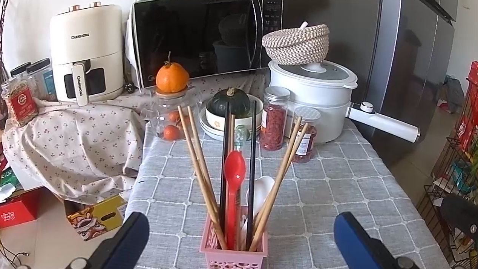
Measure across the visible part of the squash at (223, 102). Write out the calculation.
Actual size: about 10.5 cm
Endpoints: (208, 101), (250, 104)
Size in pixels = sqrt((250 - 208)^2 + (104 - 101)^2) = 42 px
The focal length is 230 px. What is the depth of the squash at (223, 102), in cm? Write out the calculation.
Distance from the camera = focal length * actual size / size in pixels = 230 * 10.5 / 42 = 57.5 cm
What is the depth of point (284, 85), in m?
0.516
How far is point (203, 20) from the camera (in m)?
0.551
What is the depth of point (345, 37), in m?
0.639
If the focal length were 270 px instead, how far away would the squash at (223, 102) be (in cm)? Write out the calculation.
Distance from the camera = focal length * actual size / size in pixels = 270 * 10.5 / 42 = 67.5 cm
